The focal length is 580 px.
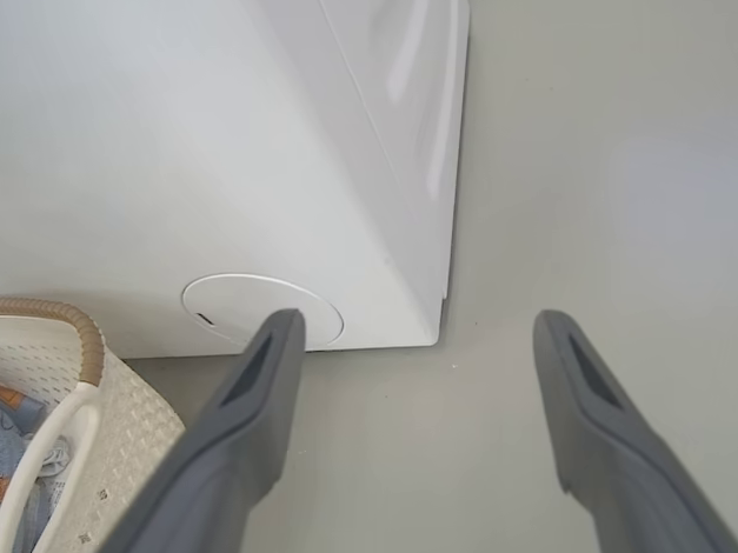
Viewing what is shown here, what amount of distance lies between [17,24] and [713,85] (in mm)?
514

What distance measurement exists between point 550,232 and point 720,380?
0.532ft

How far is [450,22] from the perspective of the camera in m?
0.515

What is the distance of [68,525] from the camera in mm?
330

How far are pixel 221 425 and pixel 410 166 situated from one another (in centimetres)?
29.6

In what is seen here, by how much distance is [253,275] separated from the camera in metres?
0.364

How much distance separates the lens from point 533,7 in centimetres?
62.6

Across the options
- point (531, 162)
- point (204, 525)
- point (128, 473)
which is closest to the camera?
point (204, 525)

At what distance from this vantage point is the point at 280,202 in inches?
11.77

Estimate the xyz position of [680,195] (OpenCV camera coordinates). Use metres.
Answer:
(0.243, -0.063, 0.437)

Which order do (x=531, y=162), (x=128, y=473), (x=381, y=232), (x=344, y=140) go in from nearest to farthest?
(x=344, y=140) → (x=381, y=232) → (x=128, y=473) → (x=531, y=162)

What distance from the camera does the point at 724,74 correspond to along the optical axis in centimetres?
48.5

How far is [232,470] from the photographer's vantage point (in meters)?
0.088

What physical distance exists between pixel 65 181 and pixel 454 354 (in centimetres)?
27.7

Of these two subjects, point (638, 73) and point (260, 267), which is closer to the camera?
point (260, 267)

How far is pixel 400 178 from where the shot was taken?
1.158 ft

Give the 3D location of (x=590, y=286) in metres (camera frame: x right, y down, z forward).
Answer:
(0.164, 0.007, 0.425)

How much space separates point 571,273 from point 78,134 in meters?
0.337

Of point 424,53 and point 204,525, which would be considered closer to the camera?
point 204,525

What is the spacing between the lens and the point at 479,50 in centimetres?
61.7

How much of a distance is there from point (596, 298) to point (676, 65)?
0.852ft

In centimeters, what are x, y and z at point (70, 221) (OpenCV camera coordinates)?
(-16.8, -3.2, 33.7)

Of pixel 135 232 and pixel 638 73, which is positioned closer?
pixel 135 232
